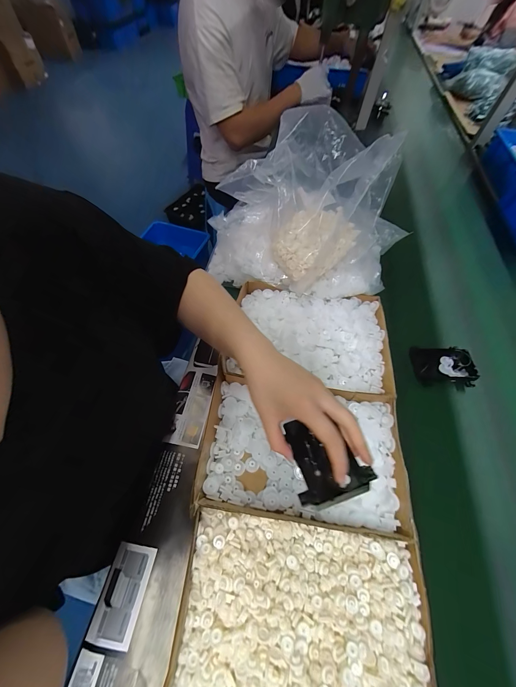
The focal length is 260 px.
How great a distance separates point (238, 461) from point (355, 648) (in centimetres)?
21.7

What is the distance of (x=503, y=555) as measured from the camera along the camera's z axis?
0.531m

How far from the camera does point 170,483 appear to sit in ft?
1.196

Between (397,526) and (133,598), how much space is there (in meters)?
0.320

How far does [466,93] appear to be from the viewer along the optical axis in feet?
3.353

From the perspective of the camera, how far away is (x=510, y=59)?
850 millimetres

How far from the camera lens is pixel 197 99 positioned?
78.9 cm

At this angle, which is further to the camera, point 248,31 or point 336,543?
point 248,31

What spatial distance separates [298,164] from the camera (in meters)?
0.438

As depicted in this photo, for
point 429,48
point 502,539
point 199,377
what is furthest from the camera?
point 429,48

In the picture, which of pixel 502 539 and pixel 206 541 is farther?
pixel 502 539

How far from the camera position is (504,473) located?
56.4 centimetres

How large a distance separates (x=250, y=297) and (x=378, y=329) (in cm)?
23.9

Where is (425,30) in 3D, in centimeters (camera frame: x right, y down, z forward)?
(83.6, -156.2, 131.1)

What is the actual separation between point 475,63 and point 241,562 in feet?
5.387

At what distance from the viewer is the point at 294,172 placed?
43.9 centimetres

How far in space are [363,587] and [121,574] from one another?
0.279m

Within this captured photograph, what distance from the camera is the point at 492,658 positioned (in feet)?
1.505

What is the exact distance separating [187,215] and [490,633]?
191.6 centimetres

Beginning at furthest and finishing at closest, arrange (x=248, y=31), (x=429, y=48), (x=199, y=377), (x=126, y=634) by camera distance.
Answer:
(x=429, y=48)
(x=248, y=31)
(x=199, y=377)
(x=126, y=634)

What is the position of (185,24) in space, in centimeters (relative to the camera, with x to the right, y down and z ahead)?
(-17.7, -78.0, 64.2)

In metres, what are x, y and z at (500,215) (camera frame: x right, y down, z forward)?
(0.619, -0.327, 0.671)

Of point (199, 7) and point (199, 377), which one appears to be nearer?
point (199, 377)
